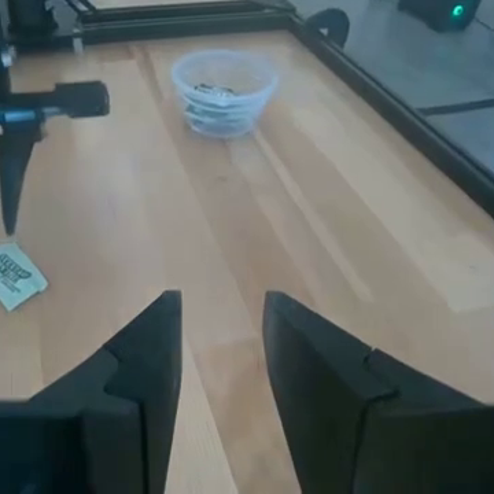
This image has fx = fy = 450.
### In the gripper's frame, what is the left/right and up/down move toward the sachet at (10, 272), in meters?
It's 0.137 meters to the left and 0.077 meters down in the gripper's frame.

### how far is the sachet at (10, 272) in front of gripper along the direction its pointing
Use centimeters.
Approximately 20.1 centimeters.

